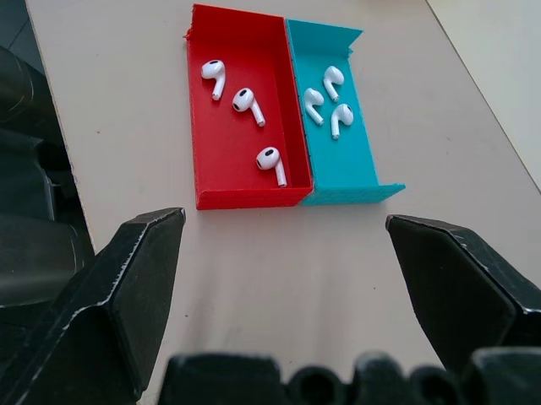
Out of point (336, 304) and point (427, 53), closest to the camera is point (336, 304).
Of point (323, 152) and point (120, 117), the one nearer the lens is point (120, 117).
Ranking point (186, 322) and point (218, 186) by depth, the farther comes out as point (218, 186).
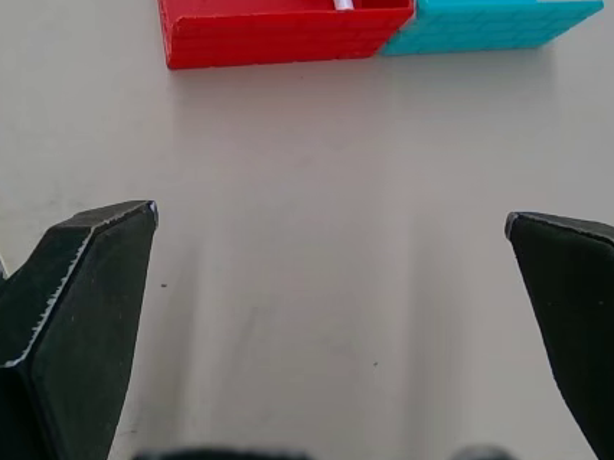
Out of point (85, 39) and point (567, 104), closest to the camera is point (85, 39).
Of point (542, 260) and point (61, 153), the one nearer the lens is point (542, 260).
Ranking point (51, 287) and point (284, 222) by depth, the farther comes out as point (284, 222).
